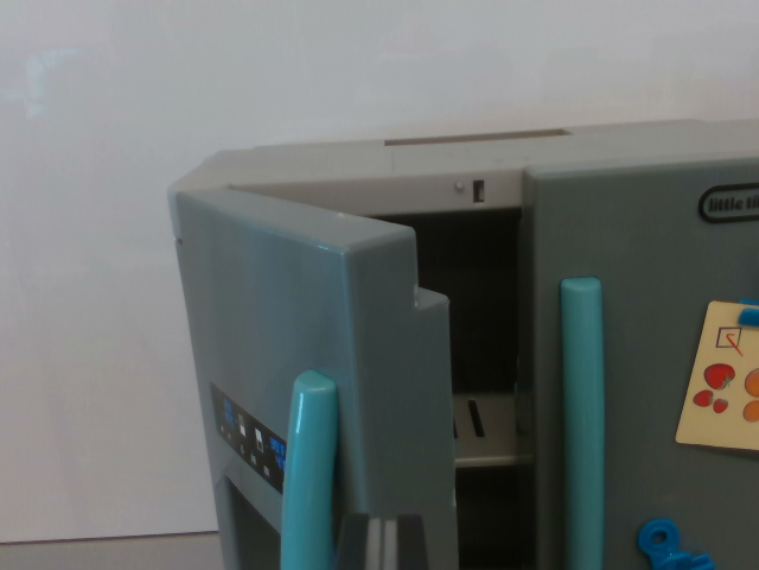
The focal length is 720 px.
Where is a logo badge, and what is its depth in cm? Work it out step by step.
Position in the image: (729, 204)
Opposite edges: (727, 185), (730, 221)
Size in the image = sqrt((730 - 727)^2 + (221 - 185)^2) = 36 px
Real size: about 1.6 cm
Distance = focal length * real size / size in the image = 720 * 1.6 / 36 = 32.0 cm
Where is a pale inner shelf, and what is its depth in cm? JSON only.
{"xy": [484, 431], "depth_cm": 44.1}
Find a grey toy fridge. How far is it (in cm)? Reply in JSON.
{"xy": [474, 160], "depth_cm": 39.0}
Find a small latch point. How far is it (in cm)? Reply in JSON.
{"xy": [478, 190], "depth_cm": 36.4}
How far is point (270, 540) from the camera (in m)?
0.401
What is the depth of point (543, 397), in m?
0.369
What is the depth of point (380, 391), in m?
0.261
